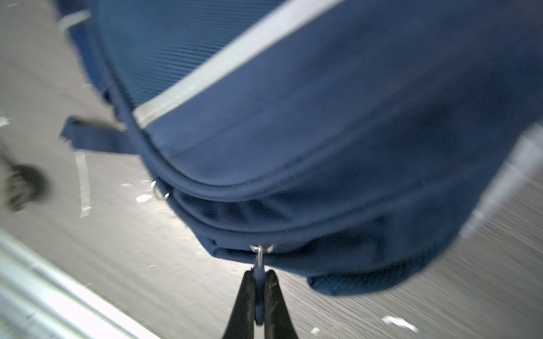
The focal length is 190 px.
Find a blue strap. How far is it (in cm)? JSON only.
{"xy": [91, 138], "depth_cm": 21.2}
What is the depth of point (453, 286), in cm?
19.2
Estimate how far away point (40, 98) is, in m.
0.219
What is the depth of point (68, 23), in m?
0.154
